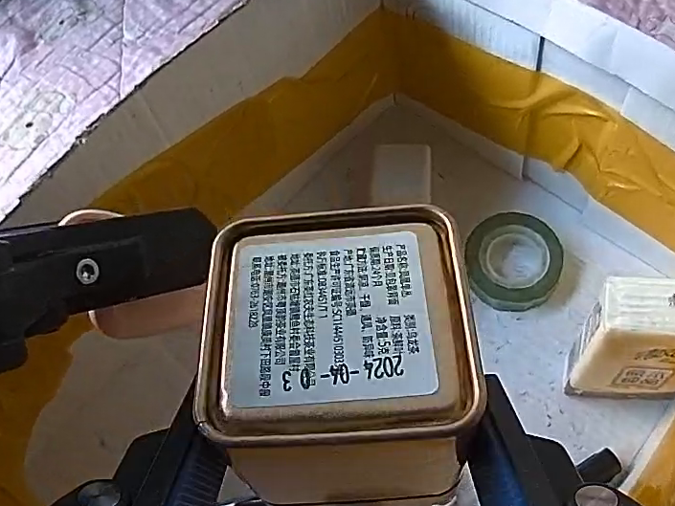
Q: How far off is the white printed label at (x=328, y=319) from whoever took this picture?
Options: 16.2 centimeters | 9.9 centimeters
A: 9.9 centimeters
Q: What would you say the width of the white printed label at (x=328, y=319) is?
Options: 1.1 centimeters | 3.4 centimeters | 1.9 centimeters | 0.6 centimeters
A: 3.4 centimeters
